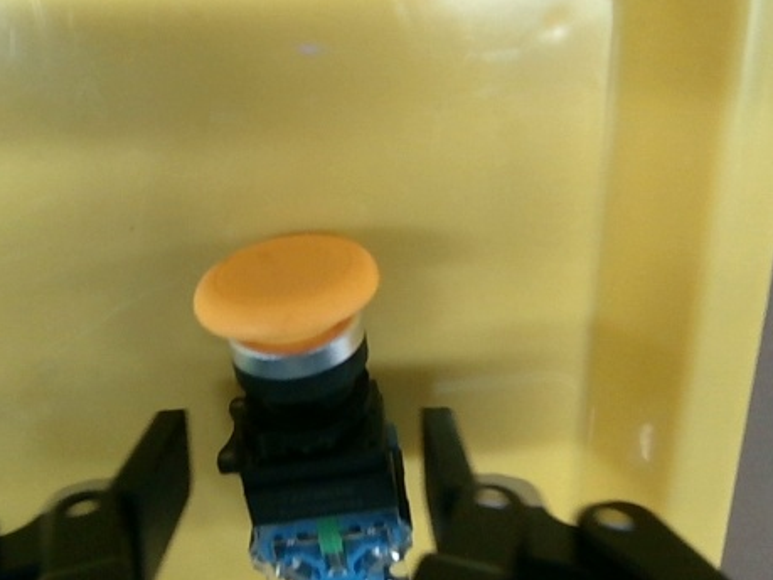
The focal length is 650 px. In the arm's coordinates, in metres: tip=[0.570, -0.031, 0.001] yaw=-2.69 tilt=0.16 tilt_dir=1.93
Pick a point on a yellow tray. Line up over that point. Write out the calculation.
Yellow tray: at (125, 41)
Where the gripper would land: (304, 442)
Offset right in the image ≈ -0.036 m
Offset up in the image ≈ 0.098 m
Image right, in the arm's axes = (cos(yaw), sin(yaw)) = (cos(-2.69), sin(-2.69)) = (-0.900, -0.436)
Image up, in the arm's axes = (-sin(yaw), cos(yaw)) = (0.436, -0.900)
Move = offset right · image right + offset up · image up = -0.036 · (-0.900, -0.436) + 0.098 · (0.436, -0.900) = (0.075, -0.073) m
Target = tip + move = (0.570, -0.031) + (0.075, -0.073) = (0.645, -0.104) m
Distance to move = √(0.075² + (-0.073)²) = 0.105 m
Lined up to begin with (within 0.02 m)? 0.105 ≥ 0.02, so no
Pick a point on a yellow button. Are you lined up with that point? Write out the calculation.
Yellow button: at (282, 295)
Where the gripper would land: (304, 442)
Offset right in the image ≈ -0.003 m
Offset up in the image ≈ 0.047 m
Image right, in the arm's axes = (cos(yaw), sin(yaw)) = (cos(-2.69), sin(-2.69)) = (-0.900, -0.436)
Image up, in the arm's axes = (-sin(yaw), cos(yaw)) = (0.436, -0.900)
Move = offset right · image right + offset up · image up = -0.003 · (-0.900, -0.436) + 0.047 · (0.436, -0.900) = (0.023, -0.041) m
Target = tip + move = (0.570, -0.031) + (0.023, -0.041) = (0.593, -0.072) m
Distance to move = √(0.023² + (-0.041)²) = 0.047 m
Lined up (within 0.02 m)? 0.047 ≥ 0.02, so no
